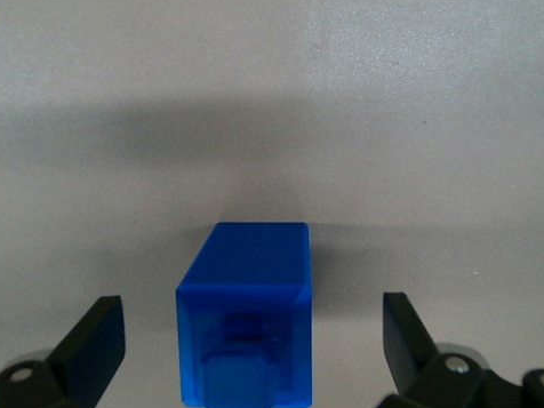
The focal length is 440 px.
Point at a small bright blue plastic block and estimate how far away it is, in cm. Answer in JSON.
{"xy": [246, 290], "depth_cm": 14.9}
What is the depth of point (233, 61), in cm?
20.4
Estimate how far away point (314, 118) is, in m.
0.206
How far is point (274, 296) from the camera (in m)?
0.148
